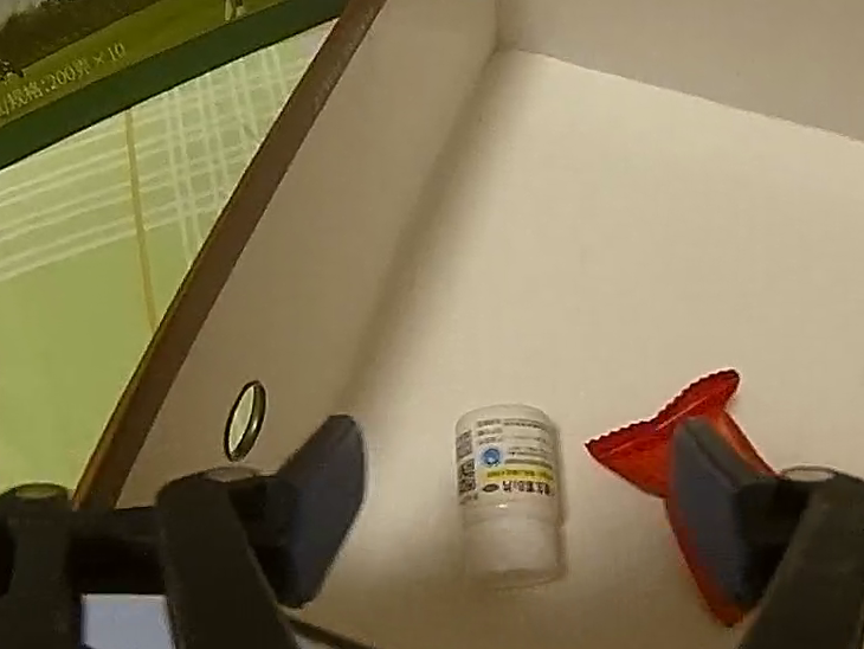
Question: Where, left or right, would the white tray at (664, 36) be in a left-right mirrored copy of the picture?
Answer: left

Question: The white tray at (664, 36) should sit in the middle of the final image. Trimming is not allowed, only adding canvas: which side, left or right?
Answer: right

